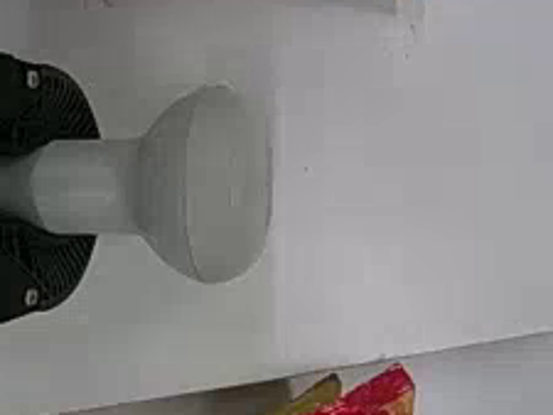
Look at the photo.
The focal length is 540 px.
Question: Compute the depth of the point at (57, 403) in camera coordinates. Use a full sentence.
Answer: The depth of the point at (57, 403) is 21.9 cm.

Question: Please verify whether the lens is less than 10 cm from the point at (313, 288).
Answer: no

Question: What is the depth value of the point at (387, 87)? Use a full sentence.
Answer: Measured from the camera, the point at (387, 87) is 28.1 cm away.

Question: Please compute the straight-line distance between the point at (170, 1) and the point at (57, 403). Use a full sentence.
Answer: Taking depth into account, the point at (170, 1) and the point at (57, 403) are 17.7 cm apart.

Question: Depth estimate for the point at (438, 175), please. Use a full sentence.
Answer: The estimated depth of the point at (438, 175) from the camera is 29.9 cm.

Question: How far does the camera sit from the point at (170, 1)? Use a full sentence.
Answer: The estimated depth of the point at (170, 1) from the camera is 22.9 cm.

